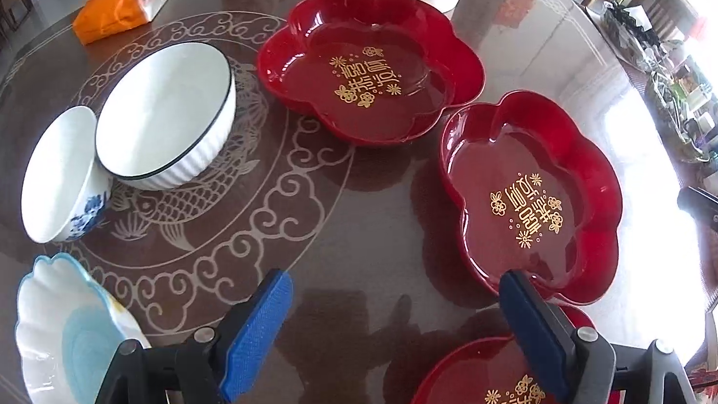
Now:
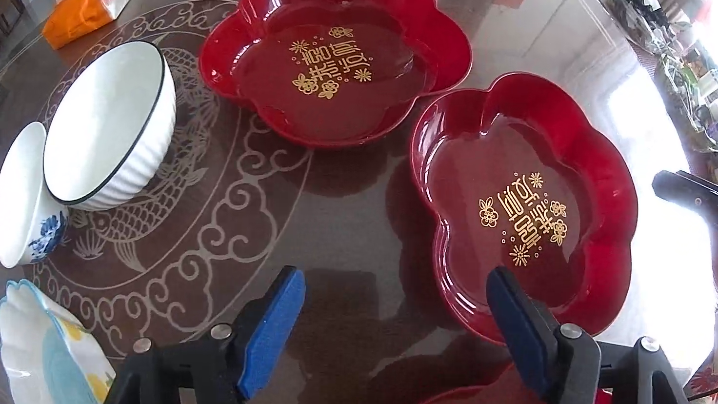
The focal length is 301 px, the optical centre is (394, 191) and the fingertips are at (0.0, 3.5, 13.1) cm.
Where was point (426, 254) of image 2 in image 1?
[448, 235]
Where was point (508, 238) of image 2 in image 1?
[514, 225]
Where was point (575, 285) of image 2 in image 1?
[569, 265]
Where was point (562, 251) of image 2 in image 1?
[559, 237]
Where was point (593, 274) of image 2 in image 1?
[586, 257]
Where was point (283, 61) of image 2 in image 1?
[325, 73]
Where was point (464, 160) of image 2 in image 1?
[478, 161]
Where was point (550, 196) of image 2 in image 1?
[548, 193]
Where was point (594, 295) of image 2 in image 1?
[587, 274]
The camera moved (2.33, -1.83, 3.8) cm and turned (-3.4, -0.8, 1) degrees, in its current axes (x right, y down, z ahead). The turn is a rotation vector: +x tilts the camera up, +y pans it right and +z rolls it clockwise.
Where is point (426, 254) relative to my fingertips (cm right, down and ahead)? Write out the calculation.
In image 1: (448, 235)
Lens distortion: small
Without the rotation = (448, 235) rotated by (3.4, 0.8, -1) degrees = (453, 216)
Disparity in y = 216 − 254 = -38 px
Pixels from centre = 216 − 191 = 25 px
Depth = (focal length × move down − pixels from centre × move ahead) ÷ disparity = (301 × (-1.83) − 25 × 3.8) ÷ (-38) = (-550.83 − 95) ÷ (-38) = -645.83 ÷ (-38) = 17.0 cm
Right of the camera = (x − centre x) × depth ÷ focal length = (426 − 394) × 17.0 ÷ 301 = 1.8 cm
Down from the camera = (y − centre y) × depth ÷ focal length = (254 − 191) × 17.0 ÷ 301 = 3.6 cm
Offset = (right, down, depth) − fingertips = (1.8, 3.6, 17.0) − (0.0, 3.5, 13.1) = (1.8, 0.1, 3.9) cm
Would closing now pinch that exact spot? no
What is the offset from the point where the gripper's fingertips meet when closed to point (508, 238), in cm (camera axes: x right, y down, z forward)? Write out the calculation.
In image 1: (514, 225)
Lens distortion: small
Without the rotation = (514, 225) rotated by (3.4, 0.8, -1) degrees = (519, 205)
Disparity in y = 205 − 238 = -33 px
Pixels from centre = 205 − 191 = 14 px
Depth = (focal length × move down − pixels from centre × move ahead) ÷ disparity = (301 × (-1.83) − 14 × 3.8) ÷ (-33) = (-550.83 − 53.2) ÷ (-33) = -604.03 ÷ (-33) = 18.3 cm
Right of the camera ≈ 7.3 cm
Down from the camera ≈ 3.0 cm
Offset = (right, down, depth) − fingertips = (7.3, 3.0, 18.3) − (0.0, 3.5, 13.1) = (7.3, -0.5, 5.2) cm
Would closing now pinch that exact spot? no
